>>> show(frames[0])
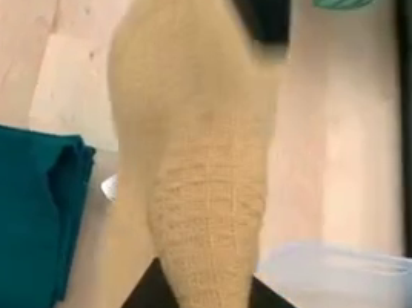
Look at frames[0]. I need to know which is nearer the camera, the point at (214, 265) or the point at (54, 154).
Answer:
the point at (214, 265)
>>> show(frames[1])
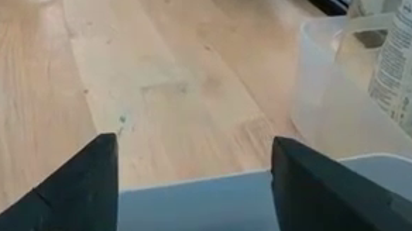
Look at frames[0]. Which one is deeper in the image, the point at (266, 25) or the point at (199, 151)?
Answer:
the point at (199, 151)
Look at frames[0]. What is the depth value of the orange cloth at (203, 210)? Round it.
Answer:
0.09 meters
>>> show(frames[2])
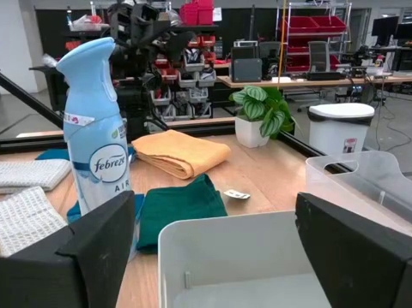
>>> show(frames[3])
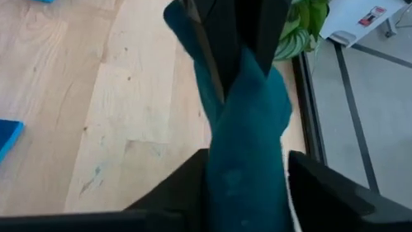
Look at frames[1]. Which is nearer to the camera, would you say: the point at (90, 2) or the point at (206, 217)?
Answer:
the point at (206, 217)
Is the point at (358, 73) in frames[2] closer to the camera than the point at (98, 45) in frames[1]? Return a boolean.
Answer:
false
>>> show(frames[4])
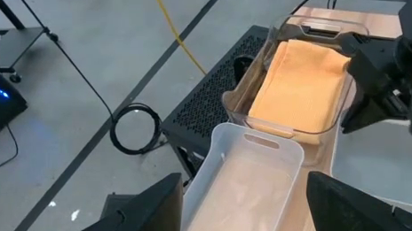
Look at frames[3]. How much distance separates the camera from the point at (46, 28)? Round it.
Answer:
0.35 meters
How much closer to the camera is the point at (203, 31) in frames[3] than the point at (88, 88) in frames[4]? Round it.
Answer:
2.03 meters
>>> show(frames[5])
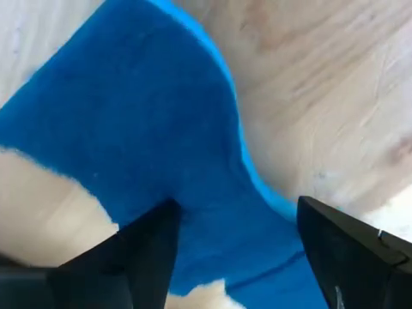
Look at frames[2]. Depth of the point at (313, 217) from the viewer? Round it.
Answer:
0.09 meters
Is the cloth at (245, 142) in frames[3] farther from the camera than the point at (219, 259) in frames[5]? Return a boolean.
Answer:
false
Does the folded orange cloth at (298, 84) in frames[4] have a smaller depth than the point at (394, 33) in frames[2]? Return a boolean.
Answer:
true
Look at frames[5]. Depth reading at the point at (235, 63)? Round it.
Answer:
0.09 meters
